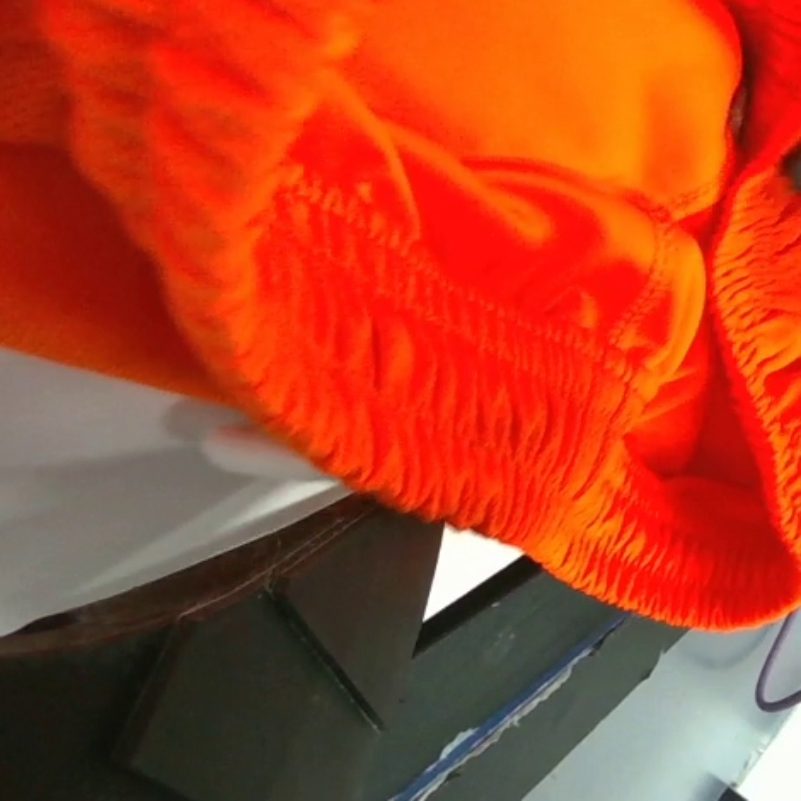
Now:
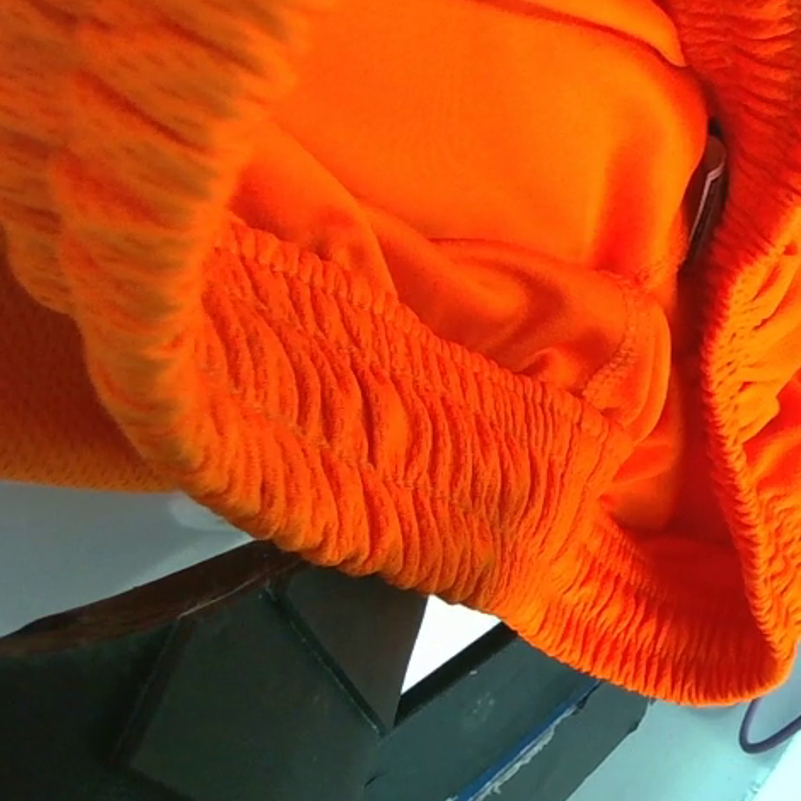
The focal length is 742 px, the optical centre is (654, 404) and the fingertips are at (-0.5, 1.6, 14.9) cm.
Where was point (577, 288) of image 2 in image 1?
[607, 216]
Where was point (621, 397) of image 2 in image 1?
[647, 336]
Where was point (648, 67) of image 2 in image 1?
out of view
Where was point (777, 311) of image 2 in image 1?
out of view
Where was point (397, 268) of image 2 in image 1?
[427, 198]
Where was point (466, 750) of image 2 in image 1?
[487, 681]
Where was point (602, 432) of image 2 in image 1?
[626, 371]
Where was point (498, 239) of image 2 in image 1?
[531, 160]
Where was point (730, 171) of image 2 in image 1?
[754, 89]
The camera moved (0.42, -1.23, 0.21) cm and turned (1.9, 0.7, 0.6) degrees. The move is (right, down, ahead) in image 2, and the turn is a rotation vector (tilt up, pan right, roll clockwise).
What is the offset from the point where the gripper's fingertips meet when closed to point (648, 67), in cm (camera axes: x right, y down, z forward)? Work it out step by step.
Match in image 1: out of view, so can't triangulate
Estimated depth ≈ 14.9 cm
Right of the camera = (x − centre x) × depth / focal length = (648 − 654) × 14.9 / 742 = -0.1 cm
Down from the camera = (y − centre y) × depth / focal length = (67 − 404) × 14.9 / 742 = -6.8 cm
From the fingertips = (right, down, depth) − fingertips = (-0.1, -6.8, 14.9) − (-0.5, 1.6, 14.9) = (0.4, -8.4, 0.0) cm
Is that point where the fingertips would close? no
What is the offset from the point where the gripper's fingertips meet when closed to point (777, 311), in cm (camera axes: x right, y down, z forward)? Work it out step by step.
Match in image 1: out of view, so can't triangulate
Estimated depth ≈ 20.8 cm
Right of the camera = (x − centre x) × depth / focal length = (777 − 654) × 20.8 / 742 = 3.4 cm
Down from the camera = (y − centre y) × depth / focal length = (311 − 404) × 20.8 / 742 = -2.6 cm
From the fingertips = (right, down, depth) − fingertips = (3.4, -2.6, 20.8) − (-0.5, 1.6, 14.9) = (3.9, -4.2, 5.9) cm
Is that point where the fingertips would close? no
